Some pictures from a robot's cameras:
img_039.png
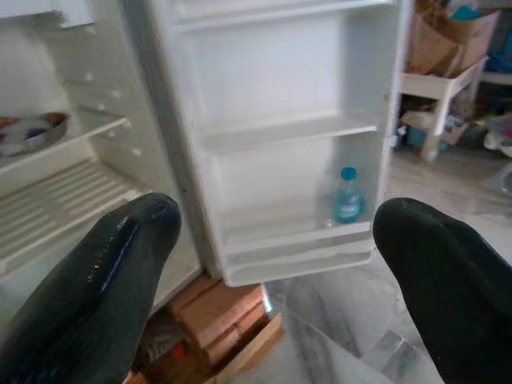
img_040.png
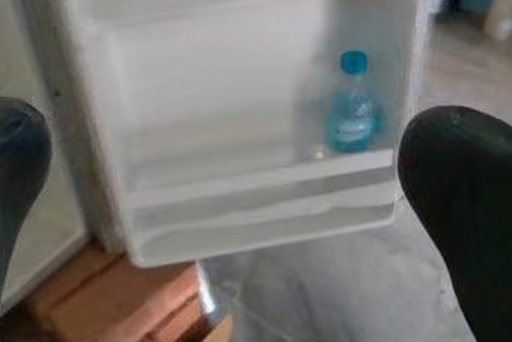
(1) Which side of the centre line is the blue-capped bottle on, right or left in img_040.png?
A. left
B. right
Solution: B. right
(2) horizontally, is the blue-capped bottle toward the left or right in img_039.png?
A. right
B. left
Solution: A. right
